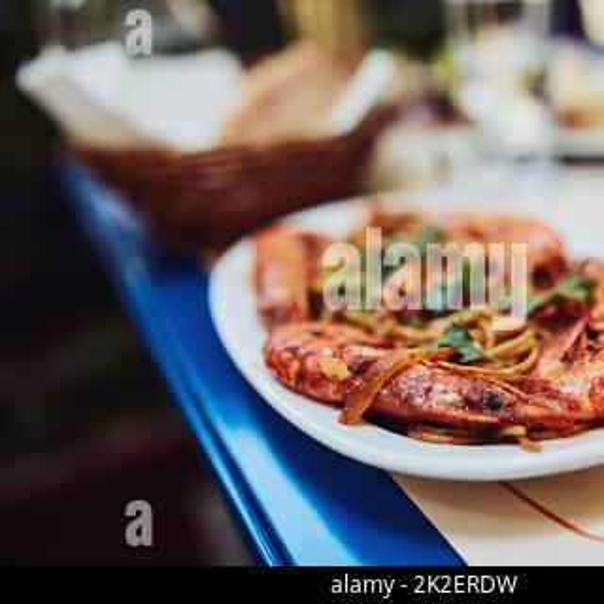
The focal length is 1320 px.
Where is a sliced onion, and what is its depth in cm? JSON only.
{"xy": [384, 376], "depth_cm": 64.4}
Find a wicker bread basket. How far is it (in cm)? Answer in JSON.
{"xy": [233, 184], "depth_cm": 93.4}
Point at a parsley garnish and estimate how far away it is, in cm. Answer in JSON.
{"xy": [563, 293], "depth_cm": 72.3}
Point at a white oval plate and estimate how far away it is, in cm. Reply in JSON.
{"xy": [463, 457], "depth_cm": 61.0}
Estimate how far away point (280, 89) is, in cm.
101.3
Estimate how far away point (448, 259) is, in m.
0.794
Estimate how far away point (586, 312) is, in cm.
72.3
